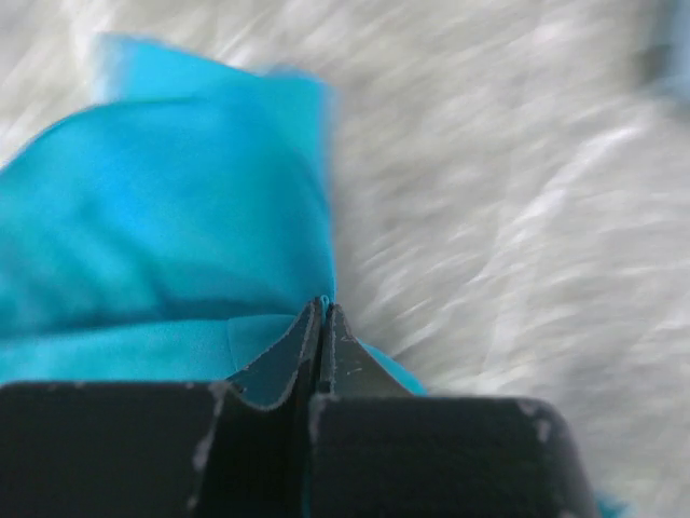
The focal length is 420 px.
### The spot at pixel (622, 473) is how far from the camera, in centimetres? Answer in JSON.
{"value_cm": 36}

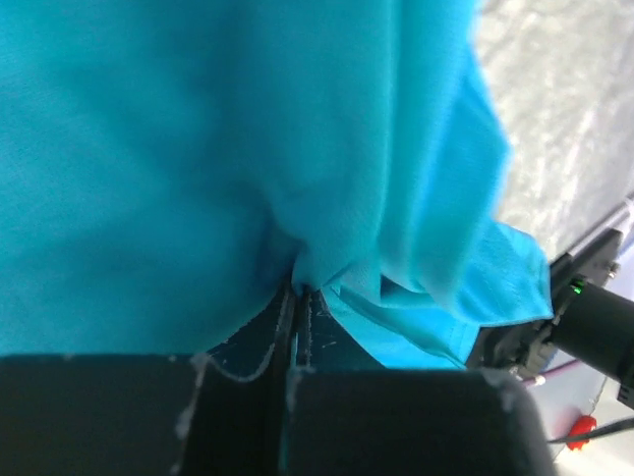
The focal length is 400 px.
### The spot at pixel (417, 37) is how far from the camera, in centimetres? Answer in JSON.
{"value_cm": 13}

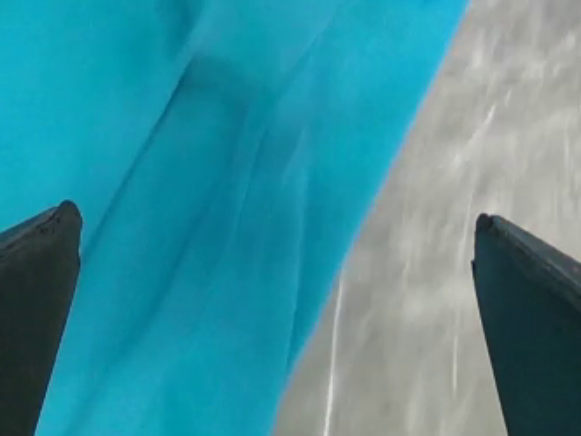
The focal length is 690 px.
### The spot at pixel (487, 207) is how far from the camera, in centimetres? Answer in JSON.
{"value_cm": 39}

